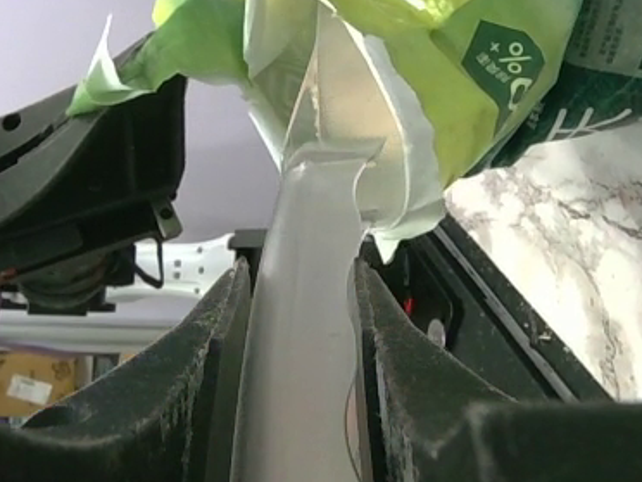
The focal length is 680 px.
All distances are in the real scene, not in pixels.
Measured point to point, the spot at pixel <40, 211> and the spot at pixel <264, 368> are twenty centimetres apart.
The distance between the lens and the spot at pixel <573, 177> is thirty-seven centimetres.
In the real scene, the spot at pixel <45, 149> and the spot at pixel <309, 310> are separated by nineteen centimetres, point to point.
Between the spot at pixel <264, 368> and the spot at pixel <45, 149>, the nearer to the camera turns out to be the spot at pixel <264, 368>.
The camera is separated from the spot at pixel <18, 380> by two hundred thirty-one centimetres.
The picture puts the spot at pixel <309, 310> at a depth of thirteen centimetres.
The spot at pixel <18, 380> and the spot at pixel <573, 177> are two hundred thirty-one centimetres apart.
